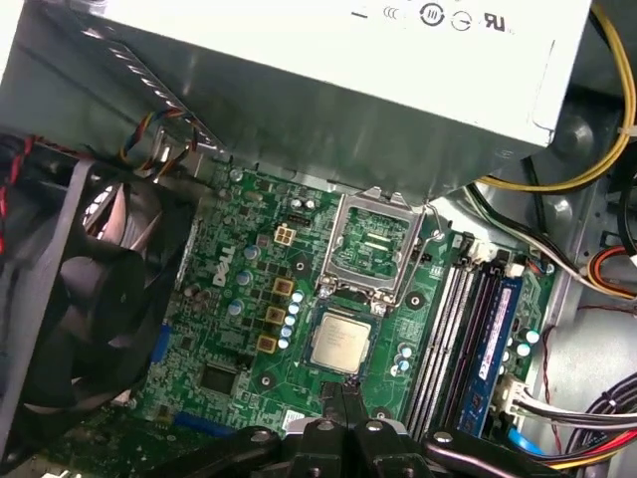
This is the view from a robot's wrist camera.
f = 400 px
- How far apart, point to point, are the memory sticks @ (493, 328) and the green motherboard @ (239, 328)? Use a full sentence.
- As the crow flies, the memory sticks to the green motherboard is 6.0 in.
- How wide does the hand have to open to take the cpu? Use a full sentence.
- The cpu is roughly 1.3 in across.
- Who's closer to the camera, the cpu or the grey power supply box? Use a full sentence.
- Of the grey power supply box and the cpu, the one nearer the lens is the grey power supply box.
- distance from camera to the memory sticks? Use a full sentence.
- The memory sticks are at a depth of 8.9 in.
